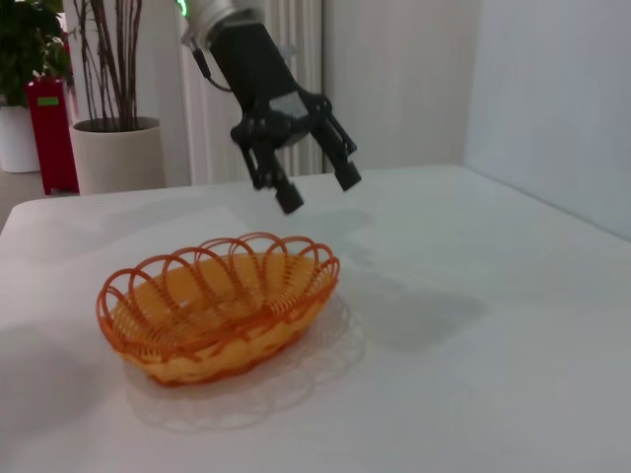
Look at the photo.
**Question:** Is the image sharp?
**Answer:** No, the image looks somewhat soft and blurry.

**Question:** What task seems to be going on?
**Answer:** Robot arm reaching near a basket

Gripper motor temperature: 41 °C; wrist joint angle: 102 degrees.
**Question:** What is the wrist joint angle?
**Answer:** The wrist joint angle is 102 degrees.

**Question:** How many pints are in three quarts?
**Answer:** Six pints

**Question:** The spot at pixel (402, 419) — depth in cm?
**Answer:** around 33.3cm

**Question:** I need to know: is the spot at pixel (289, 431) nearer the camera than the potted plant @ (113, 149) is?
**Answer:** yes

**Question:** Measure the potted plant @ (113, 149) to the spot at pixel (504, 29), straight line. Answer in cm.
**Answer:** around 153.1cm

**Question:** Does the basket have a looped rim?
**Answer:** Yes, its rim is made of open loops.

